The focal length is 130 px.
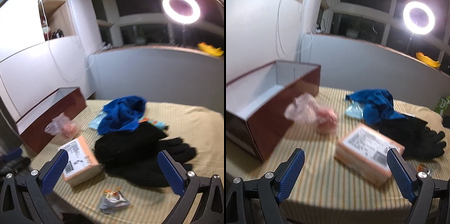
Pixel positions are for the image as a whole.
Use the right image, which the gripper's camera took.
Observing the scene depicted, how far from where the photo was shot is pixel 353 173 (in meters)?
0.208

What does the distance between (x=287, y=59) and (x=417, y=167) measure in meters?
0.715

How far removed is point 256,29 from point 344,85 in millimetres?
641

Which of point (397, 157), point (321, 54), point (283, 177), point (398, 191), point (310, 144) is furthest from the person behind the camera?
point (321, 54)

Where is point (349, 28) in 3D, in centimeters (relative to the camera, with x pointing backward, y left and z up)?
(-117.5, -11.6, 94.4)

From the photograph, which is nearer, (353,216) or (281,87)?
(353,216)

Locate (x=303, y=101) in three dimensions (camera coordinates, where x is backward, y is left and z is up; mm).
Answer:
(-267, 76, 22)

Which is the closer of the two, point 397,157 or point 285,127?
point 397,157

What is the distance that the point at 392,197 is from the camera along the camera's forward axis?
0.168 metres

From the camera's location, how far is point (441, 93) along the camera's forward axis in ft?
2.544

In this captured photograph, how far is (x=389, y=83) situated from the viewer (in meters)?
0.793

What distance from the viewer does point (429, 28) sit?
0.594m

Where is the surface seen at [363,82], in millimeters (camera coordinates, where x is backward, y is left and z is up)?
(-809, -170, 198)

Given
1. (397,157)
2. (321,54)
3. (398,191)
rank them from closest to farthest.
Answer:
(397,157)
(398,191)
(321,54)

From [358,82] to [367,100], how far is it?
1.558 ft

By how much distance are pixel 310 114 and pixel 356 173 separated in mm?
147

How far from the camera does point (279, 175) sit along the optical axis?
0.240 feet

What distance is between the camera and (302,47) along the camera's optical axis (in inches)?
27.88

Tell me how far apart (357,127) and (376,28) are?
1.455 metres

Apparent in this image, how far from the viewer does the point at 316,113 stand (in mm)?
260

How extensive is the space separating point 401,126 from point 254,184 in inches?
11.58

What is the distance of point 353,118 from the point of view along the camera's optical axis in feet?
1.126

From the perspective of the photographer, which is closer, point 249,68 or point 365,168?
point 365,168
